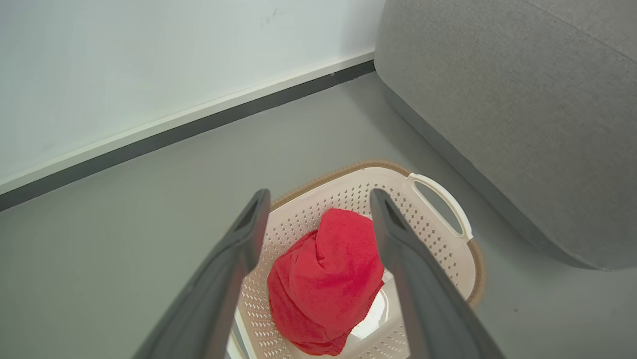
> Between point x=292, y=43 and the plainer red garment at x=326, y=269, what's closest to the camera?
plainer red garment at x=326, y=269
